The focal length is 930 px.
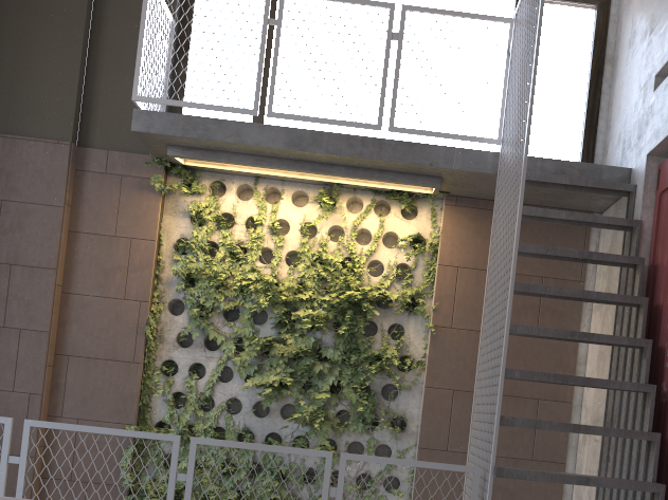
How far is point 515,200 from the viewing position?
5645mm

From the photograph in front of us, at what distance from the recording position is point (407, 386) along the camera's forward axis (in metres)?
7.64

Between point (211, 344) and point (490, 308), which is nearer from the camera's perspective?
point (490, 308)

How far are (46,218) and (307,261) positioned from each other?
6.85 ft

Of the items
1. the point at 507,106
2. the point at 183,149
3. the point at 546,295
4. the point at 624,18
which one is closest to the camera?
the point at 546,295

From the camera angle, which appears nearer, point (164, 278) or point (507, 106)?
point (507, 106)

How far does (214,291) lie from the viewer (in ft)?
25.4

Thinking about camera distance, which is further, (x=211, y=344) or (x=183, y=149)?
(x=211, y=344)

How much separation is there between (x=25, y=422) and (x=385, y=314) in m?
3.19

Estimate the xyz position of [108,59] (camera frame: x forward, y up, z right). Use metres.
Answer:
(8.08, 1.51, -1.81)

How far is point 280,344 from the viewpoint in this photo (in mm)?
7710

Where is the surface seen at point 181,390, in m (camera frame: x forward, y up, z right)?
(7.71, -1.16, -1.26)

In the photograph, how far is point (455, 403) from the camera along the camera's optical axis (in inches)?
292

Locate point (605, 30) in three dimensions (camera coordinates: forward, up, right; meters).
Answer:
(8.06, 1.84, 2.30)

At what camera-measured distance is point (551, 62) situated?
26.5 feet

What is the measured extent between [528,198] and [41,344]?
404cm

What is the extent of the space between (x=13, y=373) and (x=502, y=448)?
13.0 ft

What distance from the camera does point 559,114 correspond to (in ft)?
26.2

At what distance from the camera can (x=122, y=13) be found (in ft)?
26.7

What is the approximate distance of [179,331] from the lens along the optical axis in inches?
307

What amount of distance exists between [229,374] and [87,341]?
1164 millimetres

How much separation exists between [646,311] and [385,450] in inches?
108

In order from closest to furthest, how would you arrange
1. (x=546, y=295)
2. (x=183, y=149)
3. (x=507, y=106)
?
(x=546, y=295)
(x=507, y=106)
(x=183, y=149)
